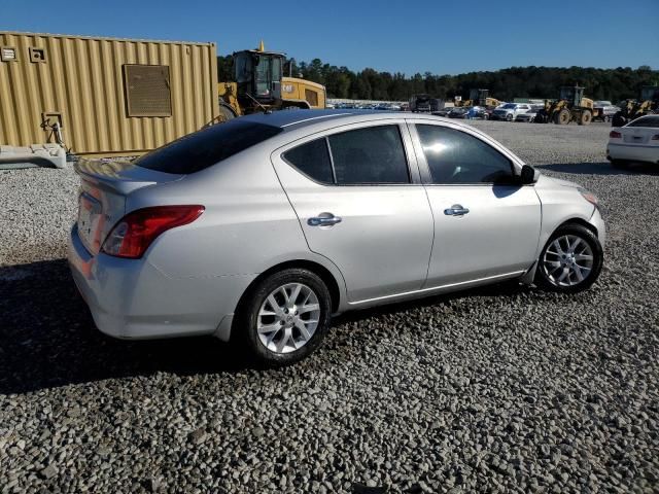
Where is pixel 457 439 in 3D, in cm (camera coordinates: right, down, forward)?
(66, 99, 276)

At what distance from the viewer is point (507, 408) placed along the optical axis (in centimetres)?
305

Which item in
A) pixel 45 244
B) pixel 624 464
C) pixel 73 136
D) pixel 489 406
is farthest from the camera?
pixel 73 136

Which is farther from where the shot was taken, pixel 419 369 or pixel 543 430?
pixel 419 369

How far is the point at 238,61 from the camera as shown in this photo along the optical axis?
1891 cm

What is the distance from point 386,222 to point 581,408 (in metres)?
1.59

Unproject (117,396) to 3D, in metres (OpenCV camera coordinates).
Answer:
(-1.20, 0.85, 3.06)

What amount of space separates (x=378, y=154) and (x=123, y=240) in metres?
1.78

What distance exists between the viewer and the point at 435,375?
11.2 feet

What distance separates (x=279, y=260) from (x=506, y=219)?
196 centimetres

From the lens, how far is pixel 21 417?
9.29 feet

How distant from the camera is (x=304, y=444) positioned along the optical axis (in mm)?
2703

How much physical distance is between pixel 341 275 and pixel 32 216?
5.70 m

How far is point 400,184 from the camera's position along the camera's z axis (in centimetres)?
375

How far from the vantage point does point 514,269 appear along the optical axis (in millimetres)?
4422

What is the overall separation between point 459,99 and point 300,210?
7703 cm

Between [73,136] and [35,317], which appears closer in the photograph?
[35,317]

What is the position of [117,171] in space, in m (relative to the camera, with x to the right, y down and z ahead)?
(-1.38, -0.49, 3.52)

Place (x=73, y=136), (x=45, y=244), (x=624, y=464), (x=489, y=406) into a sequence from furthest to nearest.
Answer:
(x=73, y=136), (x=45, y=244), (x=489, y=406), (x=624, y=464)

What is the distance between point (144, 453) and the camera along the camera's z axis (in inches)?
102

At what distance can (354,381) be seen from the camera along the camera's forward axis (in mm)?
3318

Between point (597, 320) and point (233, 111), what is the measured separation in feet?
45.8

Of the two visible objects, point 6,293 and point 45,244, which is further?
point 45,244
